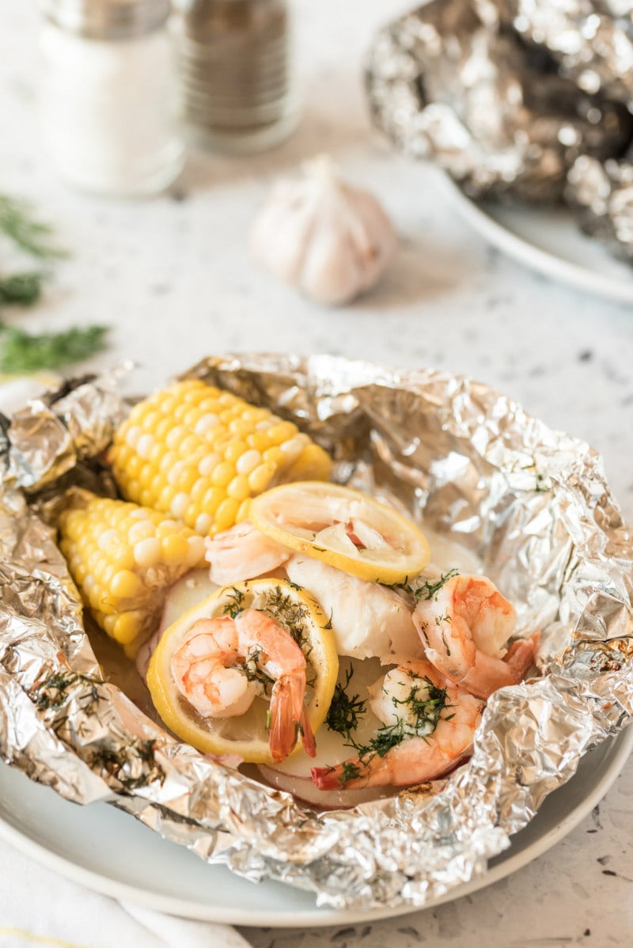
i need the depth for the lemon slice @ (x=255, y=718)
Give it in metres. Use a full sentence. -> The depth of the lemon slice @ (x=255, y=718) is 0.490 m.
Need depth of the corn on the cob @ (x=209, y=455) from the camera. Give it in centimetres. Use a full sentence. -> Along the camera's viewing axis, the corn on the cob @ (x=209, y=455) is 54.8 cm out.
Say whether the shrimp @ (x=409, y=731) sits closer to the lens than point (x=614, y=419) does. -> yes
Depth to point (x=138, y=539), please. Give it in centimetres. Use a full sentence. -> The depth of point (x=138, y=539) is 52.5 cm.
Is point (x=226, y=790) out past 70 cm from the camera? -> no
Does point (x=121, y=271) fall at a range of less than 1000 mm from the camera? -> yes
